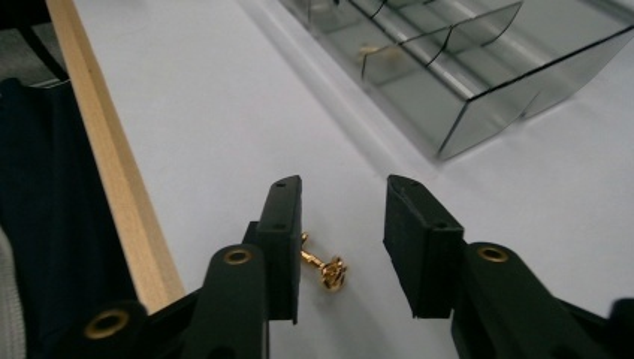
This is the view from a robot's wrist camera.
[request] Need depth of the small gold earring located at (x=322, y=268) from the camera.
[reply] I'd estimate 126 mm.
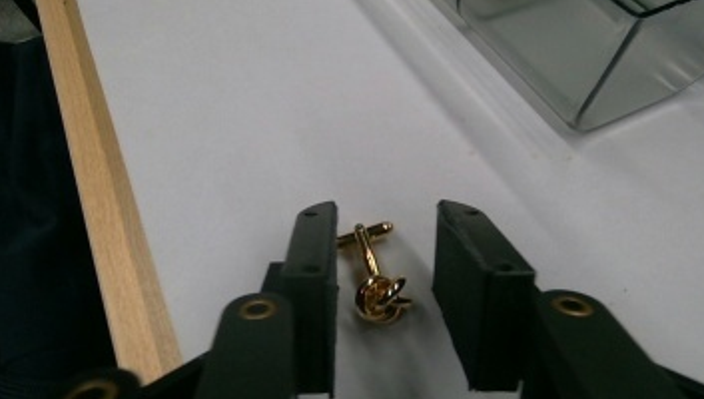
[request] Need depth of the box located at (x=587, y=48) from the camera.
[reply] I'd estimate 109 mm.
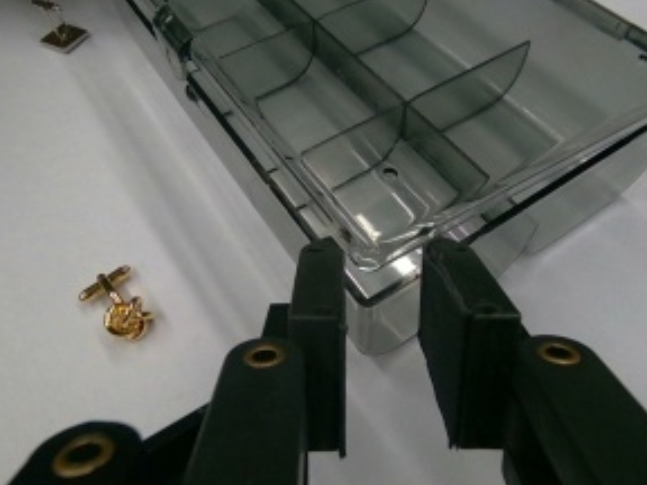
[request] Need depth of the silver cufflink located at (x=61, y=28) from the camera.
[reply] I'd estimate 238 mm.
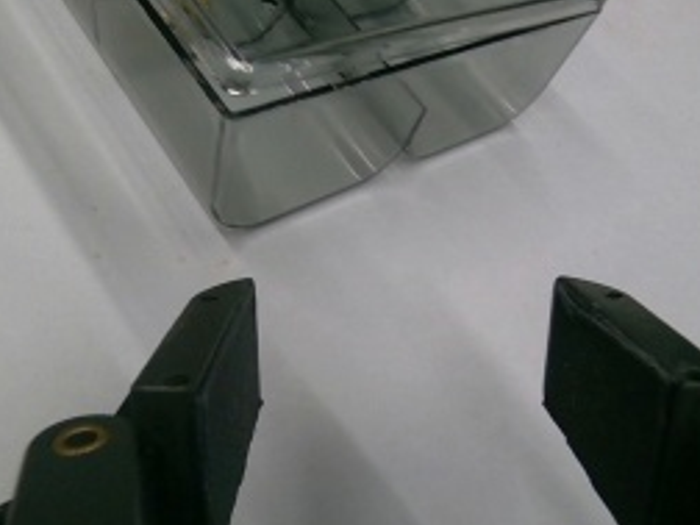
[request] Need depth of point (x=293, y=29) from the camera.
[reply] I'd estimate 186 mm.
